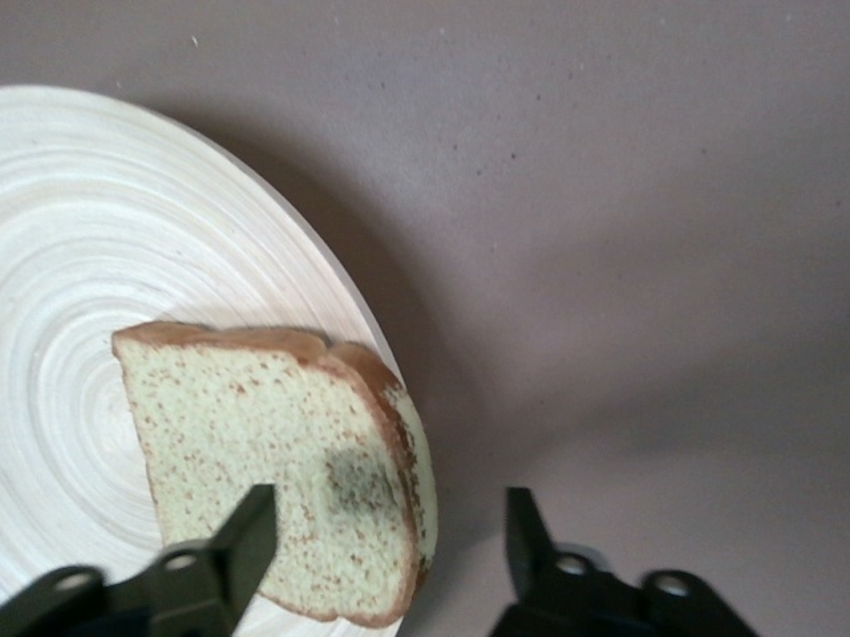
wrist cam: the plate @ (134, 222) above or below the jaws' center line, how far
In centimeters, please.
Up: 9.4 cm

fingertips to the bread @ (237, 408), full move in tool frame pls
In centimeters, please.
Left: 6.1 cm, then up: 2.3 cm, then forward: 3.4 cm

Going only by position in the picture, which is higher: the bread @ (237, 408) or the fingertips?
The bread @ (237, 408)

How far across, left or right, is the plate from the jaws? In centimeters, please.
Left: 11.0 cm

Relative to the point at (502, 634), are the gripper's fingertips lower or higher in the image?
Higher

